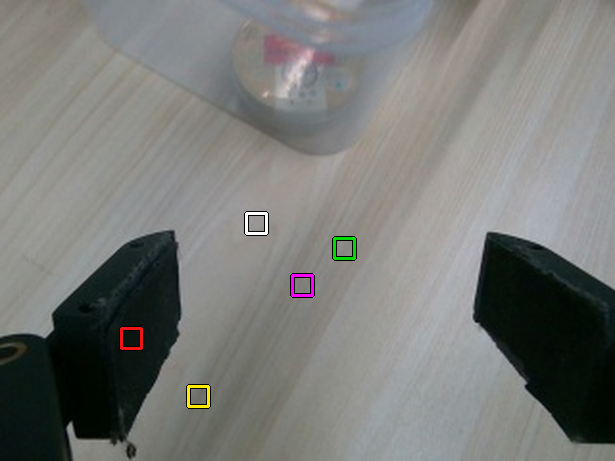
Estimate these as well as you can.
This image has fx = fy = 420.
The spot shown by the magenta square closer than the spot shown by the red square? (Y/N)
N
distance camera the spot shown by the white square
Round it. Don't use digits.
Twenty-two centimetres
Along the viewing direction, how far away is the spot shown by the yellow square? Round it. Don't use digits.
Nineteen centimetres
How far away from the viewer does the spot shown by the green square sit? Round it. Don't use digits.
Twenty-two centimetres
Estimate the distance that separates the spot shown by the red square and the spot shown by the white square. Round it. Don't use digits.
Fifteen centimetres
